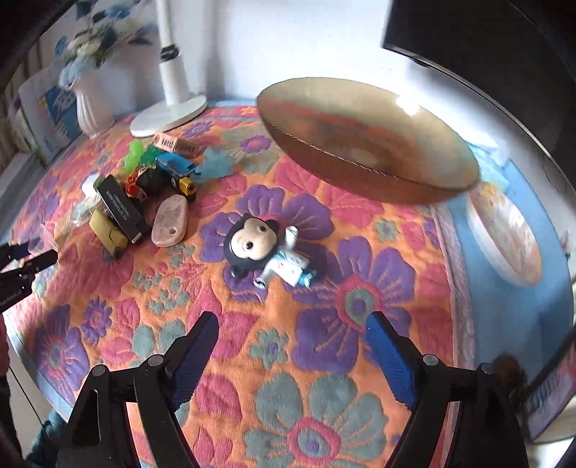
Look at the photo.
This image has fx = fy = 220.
I'd like to know which is nearer the camera: the golden bowl at (367, 144) or the monkey figurine at (265, 248).
Answer: The monkey figurine
Which is closer to the camera if you compare pixel (424, 220) and pixel (362, 293)?
Answer: Pixel (362, 293)
Pixel (364, 265) or pixel (339, 428): which one is farther away from the camera?
Answer: Pixel (364, 265)
Pick the farther one: pixel (314, 226) or pixel (336, 415).
Answer: Pixel (314, 226)
What's the camera depth reading for pixel (189, 123) in centimeters? A rough figure will do.
Answer: 29 centimeters
